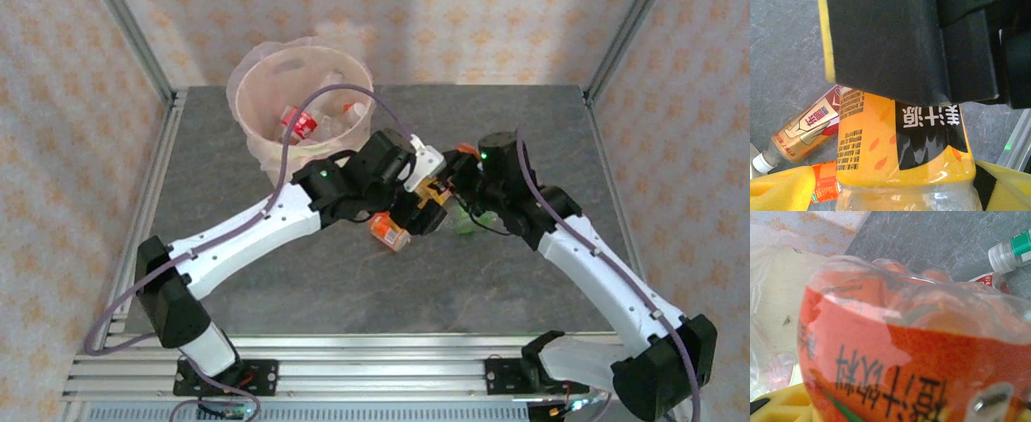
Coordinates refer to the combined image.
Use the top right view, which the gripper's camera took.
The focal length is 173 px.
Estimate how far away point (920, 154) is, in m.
0.062
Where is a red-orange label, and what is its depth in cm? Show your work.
Position in the image: (824, 184)
Edges: (819, 163), (825, 201)
Apparent size = √((825 - 819)² + (201 - 163)²) = 38 px
True size ≈ 5.5 cm
Depth = focal length × true size / apparent size = 173 × 5.5 / 38 = 25.0 cm
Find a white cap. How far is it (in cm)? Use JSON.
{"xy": [763, 164], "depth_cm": 26.0}
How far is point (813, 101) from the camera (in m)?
0.344
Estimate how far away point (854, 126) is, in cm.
7.5
